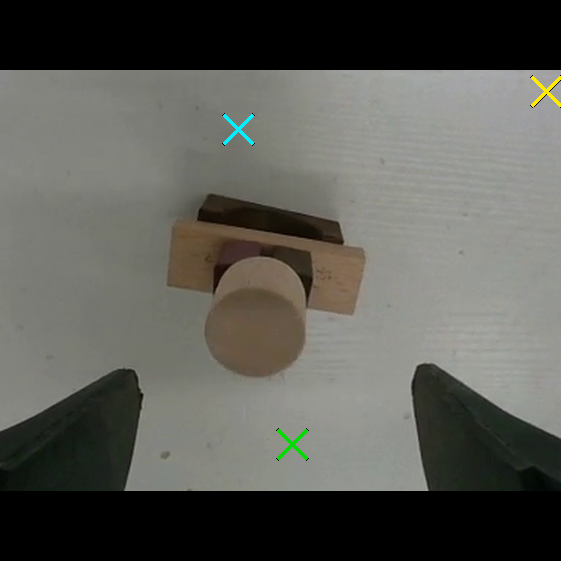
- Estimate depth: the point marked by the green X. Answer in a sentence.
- The photo places the point marked by the green X at a depth of 30.6 cm.
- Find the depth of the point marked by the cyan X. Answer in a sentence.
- The distance between the lens and the point marked by the cyan X is 25.0 cm.
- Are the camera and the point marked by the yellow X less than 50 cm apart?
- Yes.
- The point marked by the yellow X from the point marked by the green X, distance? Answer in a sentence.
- The Euclidean distance from the point marked by the yellow X to the point marked by the green X measures 20.7 cm.
